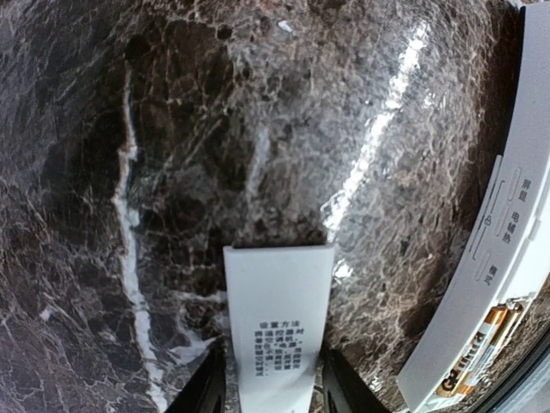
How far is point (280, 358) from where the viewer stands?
8.8 centimetres

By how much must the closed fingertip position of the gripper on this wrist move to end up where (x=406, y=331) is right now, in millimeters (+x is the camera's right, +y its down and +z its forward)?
(50, -7, 5)

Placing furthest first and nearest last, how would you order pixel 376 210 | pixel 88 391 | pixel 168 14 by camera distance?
pixel 88 391
pixel 376 210
pixel 168 14

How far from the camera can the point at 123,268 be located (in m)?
0.08

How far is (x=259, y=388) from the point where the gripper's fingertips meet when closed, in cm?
1.3

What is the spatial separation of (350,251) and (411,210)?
0.071 ft

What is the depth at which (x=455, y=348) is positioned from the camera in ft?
0.25

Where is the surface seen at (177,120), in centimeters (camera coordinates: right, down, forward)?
(-2.1, -2.0, 6.4)

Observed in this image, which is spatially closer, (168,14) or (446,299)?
(168,14)

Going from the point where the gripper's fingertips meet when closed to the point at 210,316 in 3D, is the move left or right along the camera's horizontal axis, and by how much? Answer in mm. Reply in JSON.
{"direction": "left", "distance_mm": 20}

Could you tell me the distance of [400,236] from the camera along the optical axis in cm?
8.1

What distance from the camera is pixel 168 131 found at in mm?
65

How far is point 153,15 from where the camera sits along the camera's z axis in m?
0.06

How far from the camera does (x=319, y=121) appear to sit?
0.07 m

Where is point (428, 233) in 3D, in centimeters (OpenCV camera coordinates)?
(4.9, 0.8, 8.2)

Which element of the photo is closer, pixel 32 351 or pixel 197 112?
pixel 197 112

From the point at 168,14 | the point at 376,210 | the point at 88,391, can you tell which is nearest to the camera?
the point at 168,14

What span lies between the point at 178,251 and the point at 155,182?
2.0cm

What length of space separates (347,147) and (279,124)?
1.8 centimetres

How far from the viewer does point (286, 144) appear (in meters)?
0.07

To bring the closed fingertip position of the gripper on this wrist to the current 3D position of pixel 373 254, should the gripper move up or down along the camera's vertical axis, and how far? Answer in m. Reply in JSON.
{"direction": "up", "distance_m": 0.040}

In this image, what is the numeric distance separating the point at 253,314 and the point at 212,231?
27 millimetres

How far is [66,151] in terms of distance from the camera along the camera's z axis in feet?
0.21

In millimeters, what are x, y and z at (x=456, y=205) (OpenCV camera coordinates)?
(59, -1, 79)

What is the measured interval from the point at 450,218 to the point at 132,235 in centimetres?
9.4

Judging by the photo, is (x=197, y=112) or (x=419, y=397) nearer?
(x=197, y=112)

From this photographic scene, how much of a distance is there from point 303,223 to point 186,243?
0.03 meters
